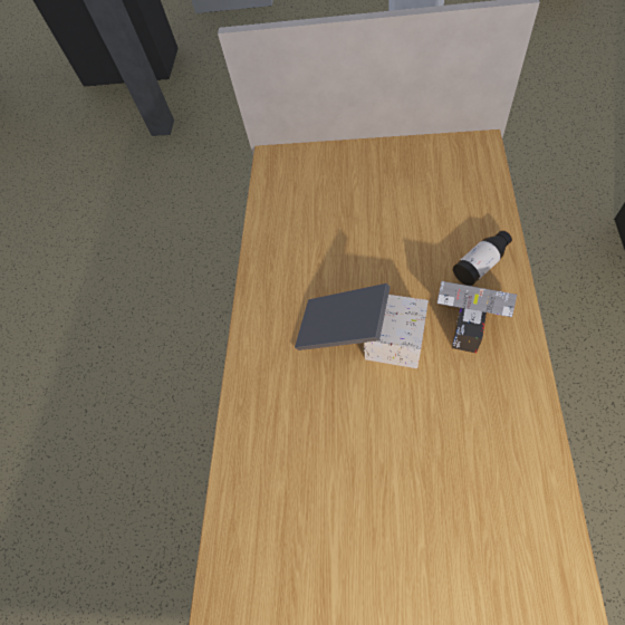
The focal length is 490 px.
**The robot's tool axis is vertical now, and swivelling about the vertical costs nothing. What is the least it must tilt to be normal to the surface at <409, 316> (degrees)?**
0°

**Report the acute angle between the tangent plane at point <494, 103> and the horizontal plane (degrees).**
90°

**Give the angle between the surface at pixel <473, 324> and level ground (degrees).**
0°

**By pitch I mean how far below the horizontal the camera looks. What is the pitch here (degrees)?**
60°

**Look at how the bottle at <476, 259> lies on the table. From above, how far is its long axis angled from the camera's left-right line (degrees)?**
42°

